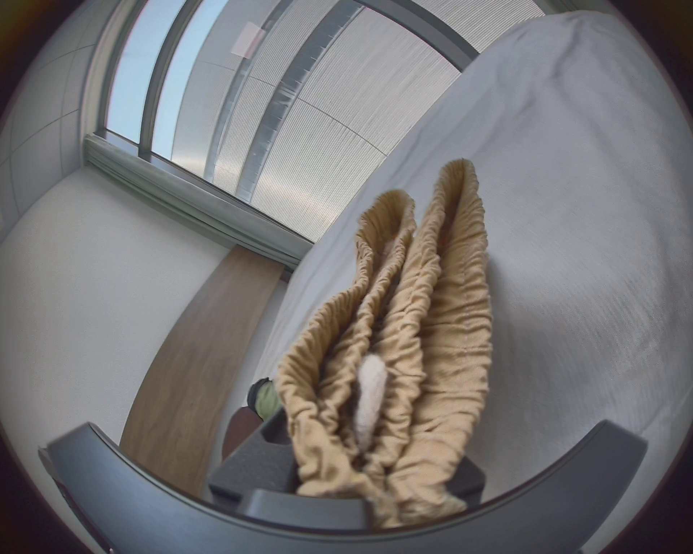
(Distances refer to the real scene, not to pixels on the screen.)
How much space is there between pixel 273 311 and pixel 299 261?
38.0cm

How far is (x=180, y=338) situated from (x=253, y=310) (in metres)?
0.422

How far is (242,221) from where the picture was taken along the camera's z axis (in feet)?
3.468

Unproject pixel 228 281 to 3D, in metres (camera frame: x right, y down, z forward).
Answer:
(-0.711, 0.028, 1.021)

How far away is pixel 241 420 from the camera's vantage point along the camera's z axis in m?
0.372

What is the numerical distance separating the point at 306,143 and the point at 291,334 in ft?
3.113

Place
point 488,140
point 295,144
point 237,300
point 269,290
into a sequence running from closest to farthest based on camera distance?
point 488,140, point 295,144, point 237,300, point 269,290

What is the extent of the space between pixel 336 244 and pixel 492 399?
2.016ft

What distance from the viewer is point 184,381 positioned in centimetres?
60.5

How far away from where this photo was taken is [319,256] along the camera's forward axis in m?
0.802

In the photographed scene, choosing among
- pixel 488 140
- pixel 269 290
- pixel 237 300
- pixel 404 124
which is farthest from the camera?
pixel 269 290

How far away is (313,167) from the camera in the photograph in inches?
37.47

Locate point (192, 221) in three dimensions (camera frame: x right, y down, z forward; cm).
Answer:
(-107.2, -39.0, 105.8)

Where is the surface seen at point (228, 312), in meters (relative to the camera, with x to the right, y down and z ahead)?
(-0.643, 0.195, 0.918)

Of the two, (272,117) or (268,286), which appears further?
(268,286)

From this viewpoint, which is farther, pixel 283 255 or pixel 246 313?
pixel 283 255

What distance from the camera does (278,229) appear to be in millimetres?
1142

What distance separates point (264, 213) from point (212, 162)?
20.31 inches

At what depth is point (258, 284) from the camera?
3.690 feet

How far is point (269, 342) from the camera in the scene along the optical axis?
826mm

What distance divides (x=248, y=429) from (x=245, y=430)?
13 millimetres

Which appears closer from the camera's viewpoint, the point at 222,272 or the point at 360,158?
the point at 360,158

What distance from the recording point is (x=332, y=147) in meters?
0.872
